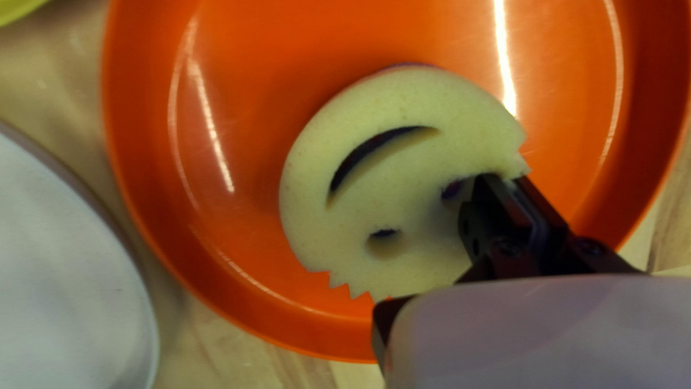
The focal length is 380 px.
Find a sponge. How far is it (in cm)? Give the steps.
Location: (374, 195)
Edges: (330, 286), (461, 77)
Apparent size = sqrt((461 - 330)^2 + (286 - 77)^2) = 247 px
True size ≈ 10.2 cm
Distance = focal length * true size / apparent size = 380 * 10.2 / 247 = 15.7 cm
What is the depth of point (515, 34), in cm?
16.8
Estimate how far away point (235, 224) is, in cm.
19.4
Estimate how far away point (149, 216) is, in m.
0.171
